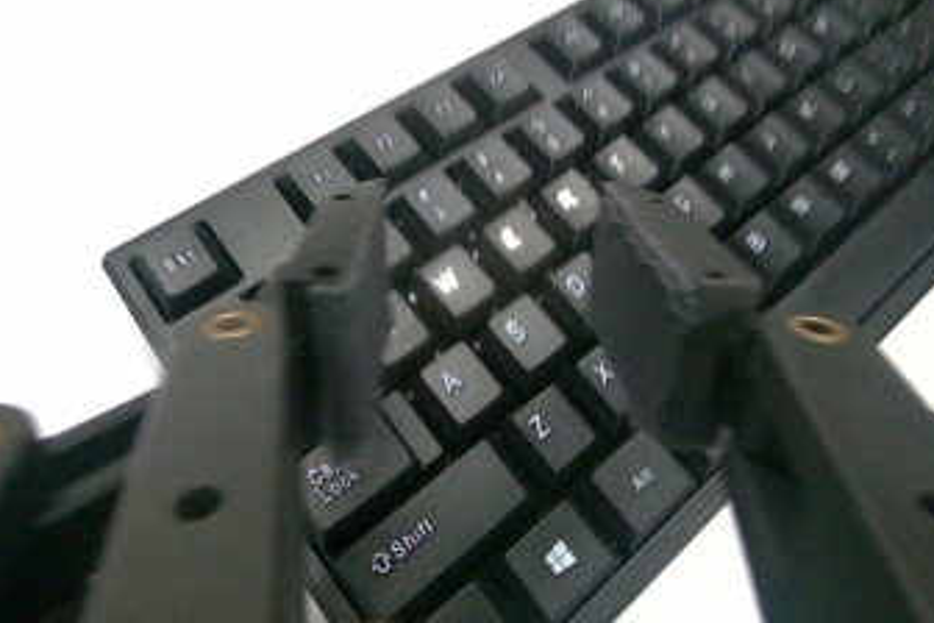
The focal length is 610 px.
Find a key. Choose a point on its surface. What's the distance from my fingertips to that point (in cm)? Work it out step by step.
Where the fingertips would meet: pixel (477, 262), depth ≈ 10.8 cm
Key: pixel (418, 549), depth ≈ 11.4 cm
Forward = object depth - fingertip depth = 11.4 - 10.8 = 0.6 cm
Right of the fingertips ≈ -1.1 cm
Down from the fingertips ≈ 5.4 cm
Straight-line distance = sqrt(forward^2 + right^2 + down^2) = sqrt(0.6^2 + (-1.1)^2 + 5.4^2) = 5.5 cm
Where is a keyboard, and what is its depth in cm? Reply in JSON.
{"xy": [799, 90], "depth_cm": 18.0}
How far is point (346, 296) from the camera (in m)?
0.08
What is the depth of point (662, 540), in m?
0.12
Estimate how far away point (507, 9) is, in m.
0.21
